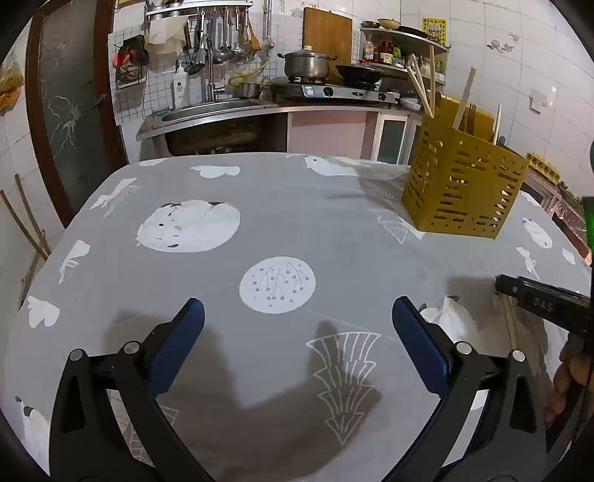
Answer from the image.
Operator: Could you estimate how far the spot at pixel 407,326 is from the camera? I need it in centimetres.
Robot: 9.2 centimetres.
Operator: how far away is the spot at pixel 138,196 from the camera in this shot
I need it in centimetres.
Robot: 26.1 centimetres.
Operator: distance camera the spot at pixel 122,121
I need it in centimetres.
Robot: 88.0 centimetres.
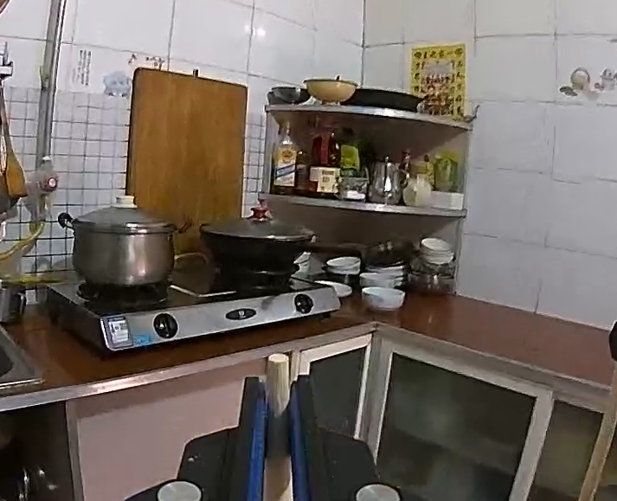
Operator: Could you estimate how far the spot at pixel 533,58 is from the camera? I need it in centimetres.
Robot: 170.1 centimetres.
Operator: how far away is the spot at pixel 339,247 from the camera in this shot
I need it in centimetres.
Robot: 213.9 centimetres.
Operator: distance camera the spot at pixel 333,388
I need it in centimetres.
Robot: 144.1 centimetres.
